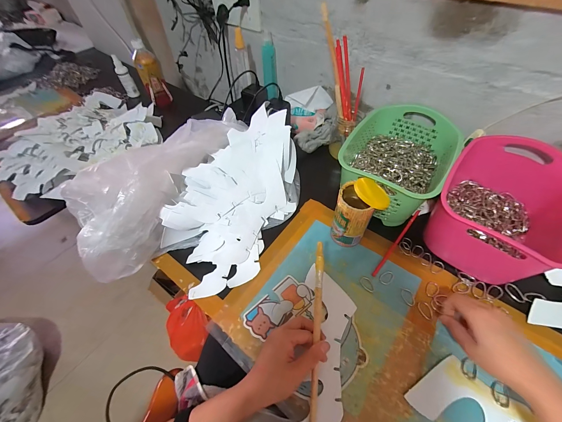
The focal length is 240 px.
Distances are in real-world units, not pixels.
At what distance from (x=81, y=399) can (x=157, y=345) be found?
1.007ft

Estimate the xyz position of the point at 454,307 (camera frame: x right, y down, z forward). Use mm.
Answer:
(251, 139, 349)

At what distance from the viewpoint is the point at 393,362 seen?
0.358 m

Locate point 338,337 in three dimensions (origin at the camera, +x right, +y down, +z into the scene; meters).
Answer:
(0.091, 0.200, 0.381)

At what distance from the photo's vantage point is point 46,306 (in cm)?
117.6

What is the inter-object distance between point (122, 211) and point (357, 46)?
58.4 centimetres

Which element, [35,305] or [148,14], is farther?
[35,305]

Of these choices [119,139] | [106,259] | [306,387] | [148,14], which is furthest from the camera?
[148,14]

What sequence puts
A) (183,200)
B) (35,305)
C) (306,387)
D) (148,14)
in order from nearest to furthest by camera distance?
(306,387) < (183,200) < (148,14) < (35,305)

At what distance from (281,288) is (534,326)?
412 mm

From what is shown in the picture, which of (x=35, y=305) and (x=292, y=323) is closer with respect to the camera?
(x=292, y=323)

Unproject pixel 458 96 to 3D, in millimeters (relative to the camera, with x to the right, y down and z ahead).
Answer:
(371, -238, 504)

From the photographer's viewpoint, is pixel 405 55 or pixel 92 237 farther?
pixel 405 55

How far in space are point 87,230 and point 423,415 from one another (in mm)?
534

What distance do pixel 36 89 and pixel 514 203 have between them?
4.985ft

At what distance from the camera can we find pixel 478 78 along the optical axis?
0.462 m

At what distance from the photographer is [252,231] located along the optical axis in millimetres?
478

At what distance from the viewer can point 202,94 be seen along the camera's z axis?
3.409 ft

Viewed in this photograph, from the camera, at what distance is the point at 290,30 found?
0.624m

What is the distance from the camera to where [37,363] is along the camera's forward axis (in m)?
0.914

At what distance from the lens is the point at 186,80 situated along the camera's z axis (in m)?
1.018

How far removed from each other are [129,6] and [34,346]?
1276 mm

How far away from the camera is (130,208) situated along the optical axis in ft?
1.227
